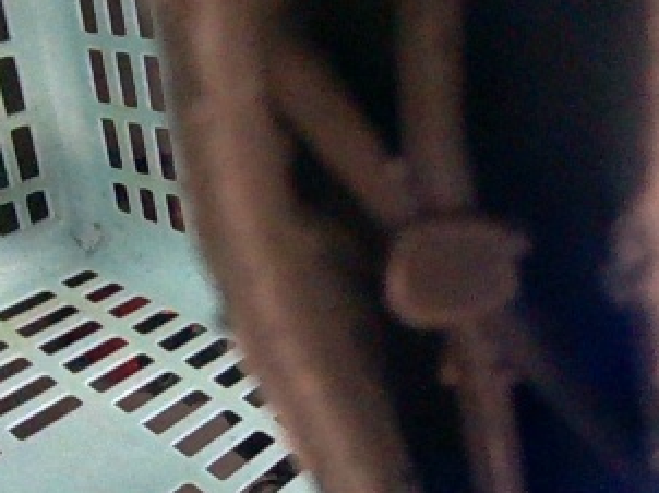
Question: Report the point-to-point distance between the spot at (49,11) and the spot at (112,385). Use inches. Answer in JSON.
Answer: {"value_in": 5.4}

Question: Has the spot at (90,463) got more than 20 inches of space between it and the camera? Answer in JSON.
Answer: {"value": false}

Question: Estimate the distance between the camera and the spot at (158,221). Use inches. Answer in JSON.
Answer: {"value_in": 13.1}

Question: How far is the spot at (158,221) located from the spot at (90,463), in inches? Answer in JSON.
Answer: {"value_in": 4.0}

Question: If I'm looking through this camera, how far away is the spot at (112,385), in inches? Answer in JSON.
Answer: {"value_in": 11.6}

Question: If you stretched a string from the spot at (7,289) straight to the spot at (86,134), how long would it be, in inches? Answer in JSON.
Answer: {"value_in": 2.6}

